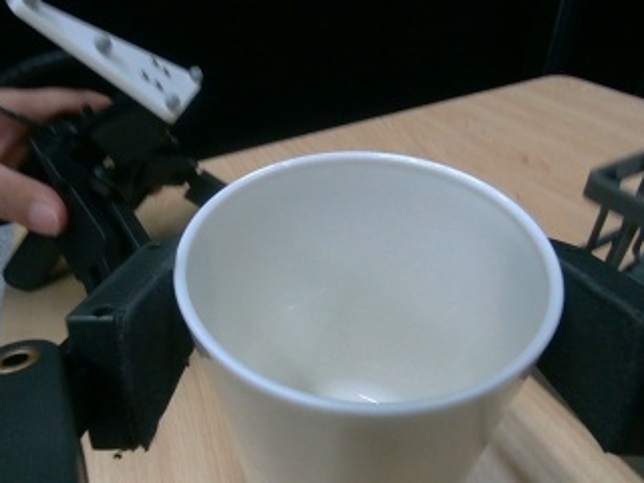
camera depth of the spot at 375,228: 120 mm
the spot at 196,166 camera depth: 293 mm
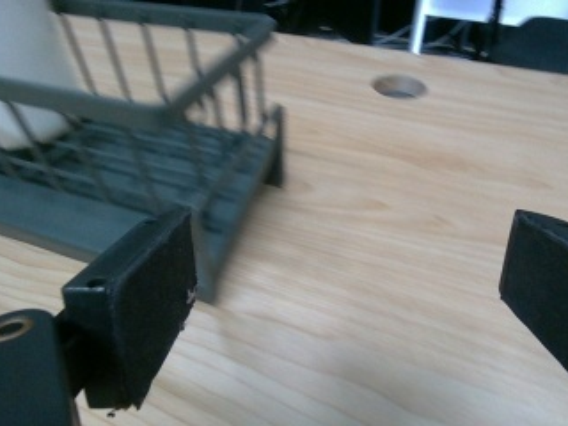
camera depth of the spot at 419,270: 197 mm
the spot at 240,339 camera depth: 175 mm
